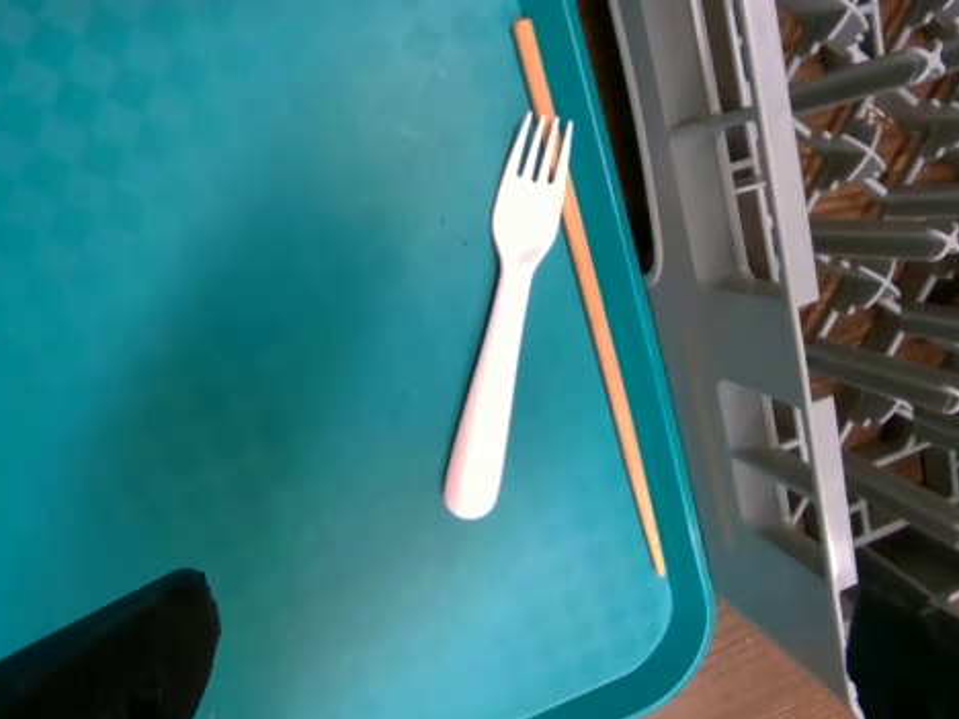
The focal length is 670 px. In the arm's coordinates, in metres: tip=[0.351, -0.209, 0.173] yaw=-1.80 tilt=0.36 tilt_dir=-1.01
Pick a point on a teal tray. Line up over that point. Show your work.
Teal tray: at (189, 175)
Where the gripper would land: (417, 368)
Offset right in the image ≈ -0.077 m
Offset up in the image ≈ 0.071 m
Image right, in the arm's axes = (cos(yaw), sin(yaw)) = (cos(-1.80), sin(-1.80)) = (-0.227, -0.974)
Image up, in the arm's axes = (-sin(yaw), cos(yaw)) = (0.974, -0.227)
Move = offset right × image right + offset up × image up = -0.077 × (-0.227, -0.974) + 0.071 × (0.974, -0.227) = (0.087, 0.059) m
Goal = tip + move = (0.351, -0.209) + (0.087, 0.059) = (0.438, -0.150) m
Distance to move = √(0.087² + 0.059²) = 0.105 m
Already lined up (within 0.02 m)? 0.105 ≥ 0.02, so no
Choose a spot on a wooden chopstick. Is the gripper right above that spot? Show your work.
Wooden chopstick: at (525, 37)
Where the gripper would land: (417, 368)
Offset right in the image ≈ 0.041 m
Offset up in the image ≈ 0.123 m
Image right, in the arm's axes = (cos(yaw), sin(yaw)) = (cos(-1.80), sin(-1.80)) = (-0.227, -0.974)
Image up, in the arm's axes = (-sin(yaw), cos(yaw)) = (0.974, -0.227)
Move = offset right × image right + offset up × image up = 0.041 × (-0.227, -0.974) + 0.123 × (0.974, -0.227) = (0.110, -0.068) m
Goal = tip + move = (0.351, -0.209) + (0.110, -0.068) = (0.461, -0.277) m
Distance to move = √(0.110² + (-0.068)²) = 0.129 m
Lined up (within 0.02 m)? 0.129 ≥ 0.02, so no
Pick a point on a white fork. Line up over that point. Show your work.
White fork: at (529, 197)
Where the gripper would land: (417, 368)
Offset right in the image ≈ 0.043 m
Offset up in the image ≈ 0.066 m
Image right, in the arm's axes = (cos(yaw), sin(yaw)) = (cos(-1.80), sin(-1.80)) = (-0.227, -0.974)
Image up, in the arm's axes = (-sin(yaw), cos(yaw)) = (0.974, -0.227)
Move = offset right × image right + offset up × image up = 0.043 × (-0.227, -0.974) + 0.066 × (0.974, -0.227) = (0.055, -0.057) m
Goal = tip + move = (0.351, -0.209) + (0.055, -0.057) = (0.406, -0.266) m
Distance to move = √(0.055² + (-0.057)²) = 0.079 m
Already lined up (within 0.02 m)? 0.079 ≥ 0.02, so no
